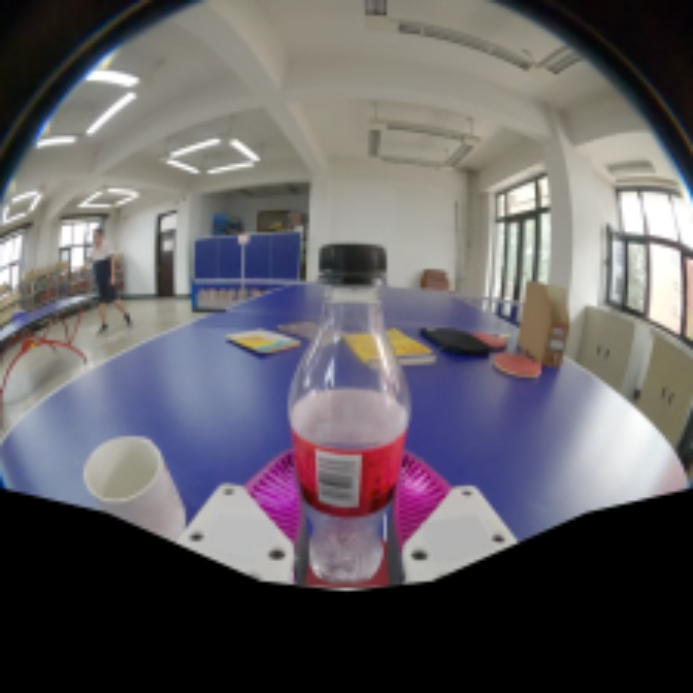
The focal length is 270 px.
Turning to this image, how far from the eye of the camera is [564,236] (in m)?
2.179

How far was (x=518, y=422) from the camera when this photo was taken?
1.380 ft

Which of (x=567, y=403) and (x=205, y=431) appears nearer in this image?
(x=205, y=431)

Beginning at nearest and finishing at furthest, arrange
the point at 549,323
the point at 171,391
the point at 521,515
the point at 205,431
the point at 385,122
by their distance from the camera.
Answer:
the point at 521,515 < the point at 205,431 < the point at 171,391 < the point at 549,323 < the point at 385,122

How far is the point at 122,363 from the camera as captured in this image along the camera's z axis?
558mm

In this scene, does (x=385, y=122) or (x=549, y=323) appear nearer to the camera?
(x=549, y=323)

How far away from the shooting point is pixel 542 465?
0.972 ft

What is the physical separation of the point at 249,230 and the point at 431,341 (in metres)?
8.441

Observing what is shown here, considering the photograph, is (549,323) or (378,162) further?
(378,162)

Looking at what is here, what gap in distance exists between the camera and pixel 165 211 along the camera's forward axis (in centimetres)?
618.5

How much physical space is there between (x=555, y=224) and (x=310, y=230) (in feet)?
16.359

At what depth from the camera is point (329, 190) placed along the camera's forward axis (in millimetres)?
5558

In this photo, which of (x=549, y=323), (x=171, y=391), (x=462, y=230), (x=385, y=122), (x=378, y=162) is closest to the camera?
(x=171, y=391)

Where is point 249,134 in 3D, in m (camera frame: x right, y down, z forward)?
(-1.920, -4.140, 3.783)

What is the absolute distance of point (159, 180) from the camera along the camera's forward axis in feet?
14.446

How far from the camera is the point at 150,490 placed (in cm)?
13.6

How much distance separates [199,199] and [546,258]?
8.649 m

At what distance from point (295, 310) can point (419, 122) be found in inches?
164.26

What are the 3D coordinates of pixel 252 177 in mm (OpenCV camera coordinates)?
(-2444, -4326, 5678)

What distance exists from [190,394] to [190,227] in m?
7.916

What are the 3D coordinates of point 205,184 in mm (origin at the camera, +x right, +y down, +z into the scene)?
(-3925, -4492, 5732)

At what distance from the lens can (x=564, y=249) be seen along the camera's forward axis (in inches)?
87.42

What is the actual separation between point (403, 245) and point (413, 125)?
3.247 meters
